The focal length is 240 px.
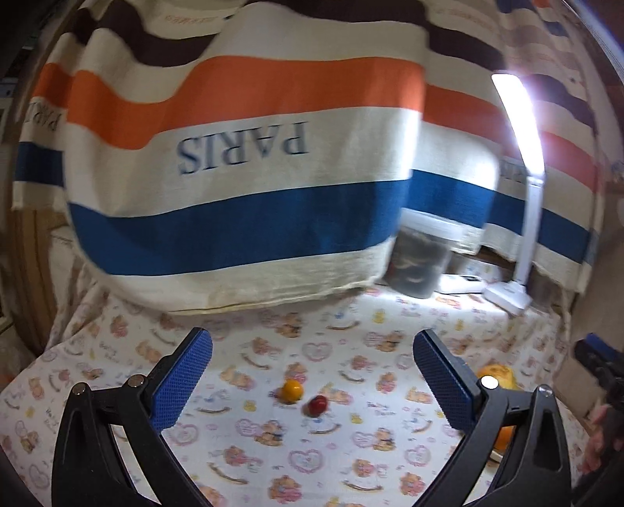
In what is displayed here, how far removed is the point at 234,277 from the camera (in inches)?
8.61

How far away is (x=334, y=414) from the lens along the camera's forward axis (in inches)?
9.93

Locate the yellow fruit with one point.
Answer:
(497, 375)

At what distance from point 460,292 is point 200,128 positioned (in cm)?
40.7

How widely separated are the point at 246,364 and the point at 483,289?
399 mm

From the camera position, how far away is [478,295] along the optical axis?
335mm

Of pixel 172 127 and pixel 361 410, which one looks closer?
pixel 172 127

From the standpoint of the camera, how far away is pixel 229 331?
0.28m

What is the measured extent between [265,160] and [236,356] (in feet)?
0.78

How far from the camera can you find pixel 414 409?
26.7 cm

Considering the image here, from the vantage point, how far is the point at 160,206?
0.19 m

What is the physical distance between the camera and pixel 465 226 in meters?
0.31

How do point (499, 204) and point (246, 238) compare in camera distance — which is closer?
point (246, 238)

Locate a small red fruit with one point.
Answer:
(317, 406)

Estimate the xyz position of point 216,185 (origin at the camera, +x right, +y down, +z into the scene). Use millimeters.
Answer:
(-88, -70, 204)

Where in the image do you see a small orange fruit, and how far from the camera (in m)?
(291, 390), 0.259 m

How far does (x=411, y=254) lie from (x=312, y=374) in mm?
203

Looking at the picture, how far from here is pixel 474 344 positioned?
299mm

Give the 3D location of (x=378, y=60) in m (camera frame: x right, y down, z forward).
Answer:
(0.071, -0.208, 0.177)

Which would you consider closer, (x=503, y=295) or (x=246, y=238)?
(x=246, y=238)
